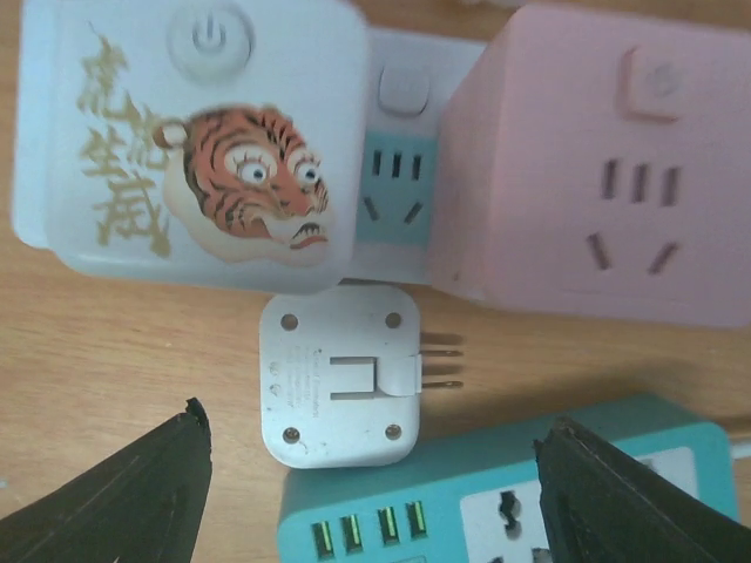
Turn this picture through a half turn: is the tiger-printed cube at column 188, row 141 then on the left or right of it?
right
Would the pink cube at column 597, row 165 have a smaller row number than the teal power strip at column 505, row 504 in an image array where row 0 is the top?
yes
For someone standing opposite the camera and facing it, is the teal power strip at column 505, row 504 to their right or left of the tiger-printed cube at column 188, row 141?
left
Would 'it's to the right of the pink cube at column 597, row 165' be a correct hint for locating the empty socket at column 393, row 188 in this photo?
no
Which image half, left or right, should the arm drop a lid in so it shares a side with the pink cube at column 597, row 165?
right
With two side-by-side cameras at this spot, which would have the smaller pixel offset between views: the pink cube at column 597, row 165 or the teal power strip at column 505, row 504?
the teal power strip
